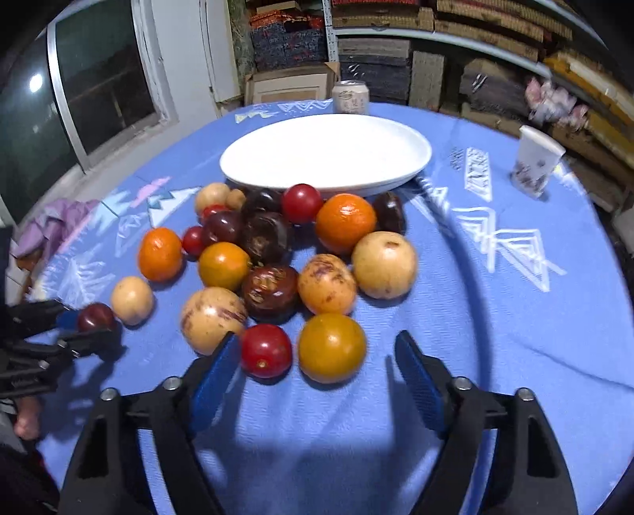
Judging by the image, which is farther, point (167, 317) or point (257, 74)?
point (257, 74)

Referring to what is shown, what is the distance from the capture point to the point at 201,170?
0.334m

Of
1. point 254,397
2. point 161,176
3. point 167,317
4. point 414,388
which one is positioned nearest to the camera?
point 414,388

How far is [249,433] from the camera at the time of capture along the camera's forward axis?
10.9 cm

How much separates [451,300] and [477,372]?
0.182ft

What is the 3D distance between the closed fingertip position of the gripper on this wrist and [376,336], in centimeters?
3.8

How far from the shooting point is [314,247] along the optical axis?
0.197 m

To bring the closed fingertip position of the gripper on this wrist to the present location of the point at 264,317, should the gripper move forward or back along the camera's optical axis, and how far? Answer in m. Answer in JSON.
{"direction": "forward", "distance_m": 0.020}

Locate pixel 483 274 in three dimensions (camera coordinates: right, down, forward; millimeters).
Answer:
(113, 3, 139)

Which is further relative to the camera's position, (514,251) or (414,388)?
(514,251)

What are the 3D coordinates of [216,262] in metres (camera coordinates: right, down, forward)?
(-0.068, -0.005, 0.153)

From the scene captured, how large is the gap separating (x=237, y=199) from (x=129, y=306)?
5.40 inches

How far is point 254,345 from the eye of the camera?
121mm

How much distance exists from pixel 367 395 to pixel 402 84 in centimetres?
140.0

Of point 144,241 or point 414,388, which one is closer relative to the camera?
point 414,388

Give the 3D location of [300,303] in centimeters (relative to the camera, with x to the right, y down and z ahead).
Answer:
(-1.2, 2.3, 16.5)

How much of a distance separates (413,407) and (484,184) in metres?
0.278

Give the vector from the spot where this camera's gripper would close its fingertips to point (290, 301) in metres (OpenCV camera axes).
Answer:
(-0.019, -0.017, 0.020)

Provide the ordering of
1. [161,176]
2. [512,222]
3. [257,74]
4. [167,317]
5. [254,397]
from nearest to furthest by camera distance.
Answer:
[254,397]
[167,317]
[512,222]
[161,176]
[257,74]

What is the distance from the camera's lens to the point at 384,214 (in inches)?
6.68

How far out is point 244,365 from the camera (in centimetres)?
12.3

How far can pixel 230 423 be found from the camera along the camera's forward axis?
11.4 centimetres

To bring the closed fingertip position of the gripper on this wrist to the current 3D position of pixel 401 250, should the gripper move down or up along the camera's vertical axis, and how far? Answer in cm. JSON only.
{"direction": "up", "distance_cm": 4.8}

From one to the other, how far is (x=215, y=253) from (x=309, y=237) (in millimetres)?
81

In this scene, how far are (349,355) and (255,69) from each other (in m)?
1.886

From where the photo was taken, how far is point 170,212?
26.6cm

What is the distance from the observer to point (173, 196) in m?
0.293
